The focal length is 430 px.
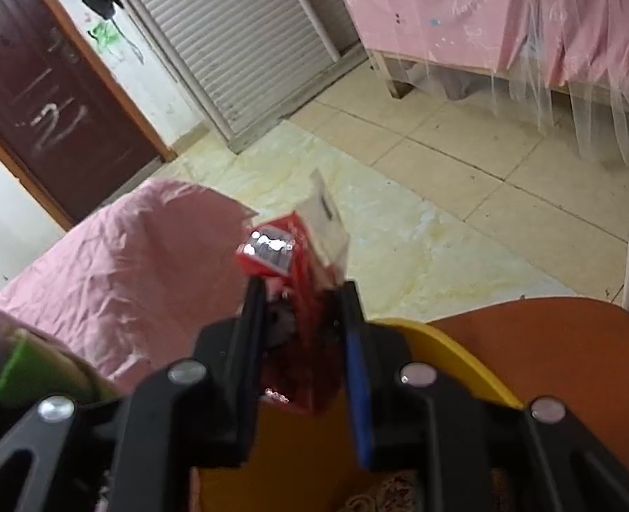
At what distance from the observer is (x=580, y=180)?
102.3 cm

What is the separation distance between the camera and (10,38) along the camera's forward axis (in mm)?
1813

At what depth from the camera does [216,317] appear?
391 millimetres

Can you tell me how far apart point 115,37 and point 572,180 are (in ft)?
7.904

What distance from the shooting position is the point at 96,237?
348 mm

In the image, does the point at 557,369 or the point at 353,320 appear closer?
the point at 353,320

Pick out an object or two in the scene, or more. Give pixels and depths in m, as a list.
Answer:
- red snack wrapper [293, 283]: 0.109 m

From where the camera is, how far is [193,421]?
0.076 meters

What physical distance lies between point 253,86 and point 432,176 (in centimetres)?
114.0

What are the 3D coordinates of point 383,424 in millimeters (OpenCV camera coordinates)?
(13, 32, 75)

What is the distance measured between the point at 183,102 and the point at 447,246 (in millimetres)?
2012

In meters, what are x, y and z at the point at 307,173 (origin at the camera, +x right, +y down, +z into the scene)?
(-0.026, -0.332, 1.716)

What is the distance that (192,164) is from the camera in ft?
7.794

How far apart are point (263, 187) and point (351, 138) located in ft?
1.409

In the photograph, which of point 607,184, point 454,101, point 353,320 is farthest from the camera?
point 454,101

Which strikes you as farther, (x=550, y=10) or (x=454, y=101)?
(x=454, y=101)

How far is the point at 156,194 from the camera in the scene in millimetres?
419

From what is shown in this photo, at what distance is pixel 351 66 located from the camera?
85.48 inches
